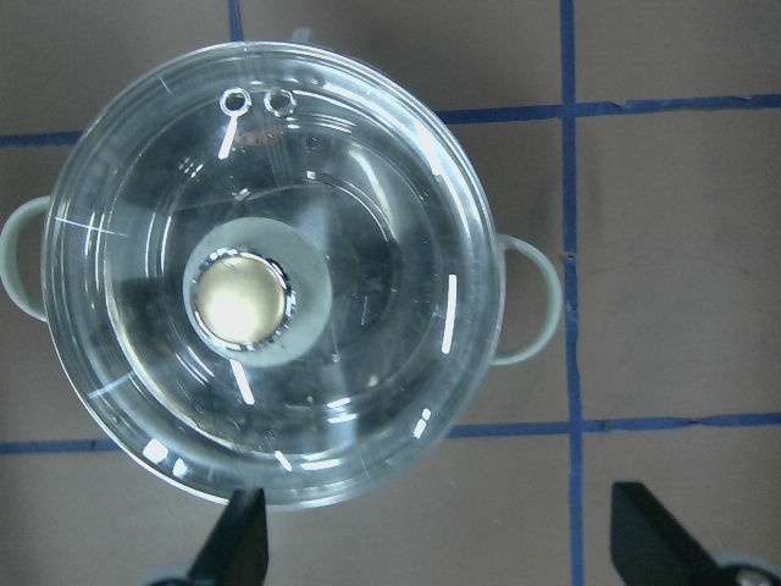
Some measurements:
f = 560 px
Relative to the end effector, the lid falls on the left.
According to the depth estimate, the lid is 237 millimeters from the camera.
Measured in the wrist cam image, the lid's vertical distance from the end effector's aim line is 60 millimeters up.
